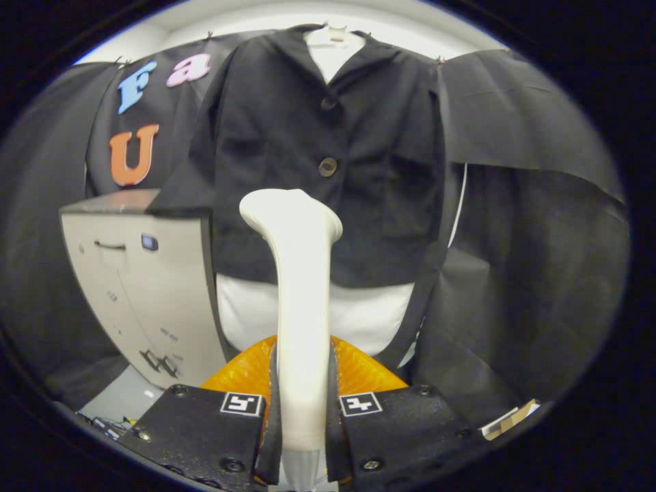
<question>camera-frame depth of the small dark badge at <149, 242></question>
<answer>The depth of the small dark badge at <149, 242> is 29.4 cm.</answer>
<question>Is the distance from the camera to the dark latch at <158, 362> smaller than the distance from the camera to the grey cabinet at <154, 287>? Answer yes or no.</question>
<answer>no</answer>
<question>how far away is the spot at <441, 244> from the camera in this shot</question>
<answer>The photo places the spot at <441, 244> at a depth of 85.7 cm.</answer>
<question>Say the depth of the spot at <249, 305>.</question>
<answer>The spot at <249, 305> is at a depth of 31.1 cm.</answer>
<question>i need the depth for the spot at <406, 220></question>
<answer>The distance from the camera to the spot at <406, 220> is 31.6 cm.</answer>
